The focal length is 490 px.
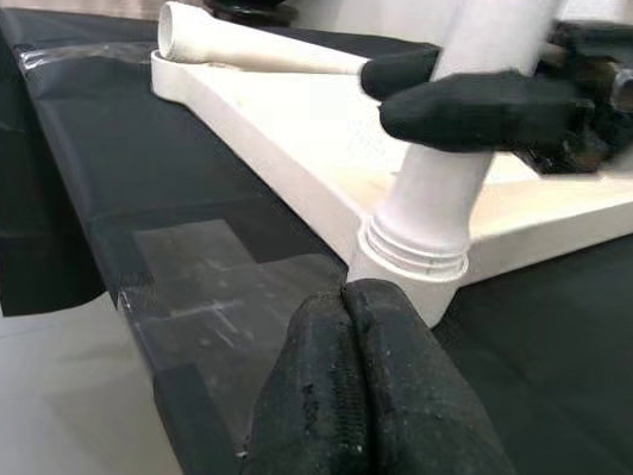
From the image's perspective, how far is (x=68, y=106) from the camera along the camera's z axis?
40.0 cm

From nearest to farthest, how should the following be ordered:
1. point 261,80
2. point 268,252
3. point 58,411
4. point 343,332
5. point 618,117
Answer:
point 343,332, point 618,117, point 268,252, point 261,80, point 58,411

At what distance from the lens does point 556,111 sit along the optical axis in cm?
17.4

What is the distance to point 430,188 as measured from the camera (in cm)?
20.8

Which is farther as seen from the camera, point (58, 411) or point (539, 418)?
point (58, 411)

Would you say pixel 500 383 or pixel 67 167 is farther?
pixel 67 167

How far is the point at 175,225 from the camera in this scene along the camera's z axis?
280 millimetres

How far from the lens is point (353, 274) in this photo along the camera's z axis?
0.241 metres

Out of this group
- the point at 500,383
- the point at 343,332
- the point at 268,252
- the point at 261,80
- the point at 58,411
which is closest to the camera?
the point at 343,332

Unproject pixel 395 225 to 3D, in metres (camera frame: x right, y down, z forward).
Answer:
(0.036, -0.005, 0.221)

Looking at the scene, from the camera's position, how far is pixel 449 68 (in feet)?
0.638

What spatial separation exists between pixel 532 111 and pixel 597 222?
0.216 metres

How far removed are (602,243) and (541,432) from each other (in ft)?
0.747

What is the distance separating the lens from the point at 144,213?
11.20 inches

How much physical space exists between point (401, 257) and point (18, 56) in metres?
0.473

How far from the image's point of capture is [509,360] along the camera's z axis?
0.238 m

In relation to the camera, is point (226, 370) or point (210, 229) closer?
point (226, 370)

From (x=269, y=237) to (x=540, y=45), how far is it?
169 mm

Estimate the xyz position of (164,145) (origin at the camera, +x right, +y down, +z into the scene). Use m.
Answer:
(-0.114, -0.069, 0.369)

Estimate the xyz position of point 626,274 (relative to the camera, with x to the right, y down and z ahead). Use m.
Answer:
(0.219, 0.026, 0.340)

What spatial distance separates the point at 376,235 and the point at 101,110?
0.957 ft

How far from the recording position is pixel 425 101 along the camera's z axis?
0.576ft

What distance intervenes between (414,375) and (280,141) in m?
0.277
